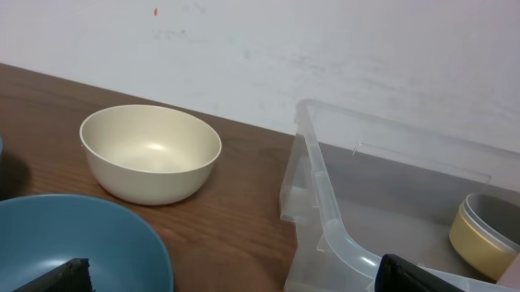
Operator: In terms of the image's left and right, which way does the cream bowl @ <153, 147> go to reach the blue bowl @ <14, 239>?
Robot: left
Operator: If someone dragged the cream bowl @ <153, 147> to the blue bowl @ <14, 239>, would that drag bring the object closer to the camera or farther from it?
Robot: closer
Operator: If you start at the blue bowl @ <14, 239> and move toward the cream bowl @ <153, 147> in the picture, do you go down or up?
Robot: up
